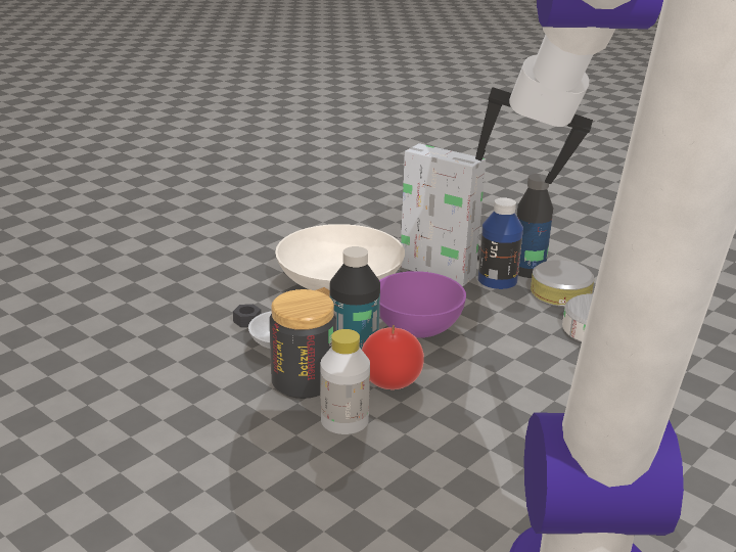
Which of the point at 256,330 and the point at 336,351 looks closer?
the point at 336,351

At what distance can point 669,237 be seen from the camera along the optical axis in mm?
543

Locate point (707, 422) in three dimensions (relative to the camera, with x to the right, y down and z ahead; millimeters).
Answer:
(384, 166, 1033)

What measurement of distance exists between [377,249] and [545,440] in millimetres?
684

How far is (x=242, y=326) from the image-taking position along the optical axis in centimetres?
119.6

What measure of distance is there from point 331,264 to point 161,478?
1.664ft

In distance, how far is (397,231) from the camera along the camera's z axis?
1.474 meters

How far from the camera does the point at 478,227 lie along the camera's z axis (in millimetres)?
1300

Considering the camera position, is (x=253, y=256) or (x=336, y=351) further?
(x=253, y=256)

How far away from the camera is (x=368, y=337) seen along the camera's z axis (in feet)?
3.518

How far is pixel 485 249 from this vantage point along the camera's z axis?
4.242 feet

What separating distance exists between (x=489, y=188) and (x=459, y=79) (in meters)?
0.721

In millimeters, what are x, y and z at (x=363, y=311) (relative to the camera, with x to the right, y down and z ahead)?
(-6, 42, 1095)

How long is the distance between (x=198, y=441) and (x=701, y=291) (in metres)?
0.592

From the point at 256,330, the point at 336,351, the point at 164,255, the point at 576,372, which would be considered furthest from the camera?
the point at 164,255

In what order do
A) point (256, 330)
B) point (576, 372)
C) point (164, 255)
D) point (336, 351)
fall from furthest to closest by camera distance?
point (164, 255) > point (256, 330) > point (336, 351) > point (576, 372)

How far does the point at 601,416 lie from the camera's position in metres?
0.652

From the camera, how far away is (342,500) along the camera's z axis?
2.971 feet

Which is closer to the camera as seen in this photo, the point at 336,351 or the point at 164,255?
the point at 336,351

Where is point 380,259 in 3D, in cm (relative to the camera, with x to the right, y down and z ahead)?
(1.9, -2.5, 134.5)

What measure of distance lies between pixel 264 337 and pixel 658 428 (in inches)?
24.14

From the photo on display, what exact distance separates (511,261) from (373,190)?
409 millimetres

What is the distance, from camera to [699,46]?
472 millimetres
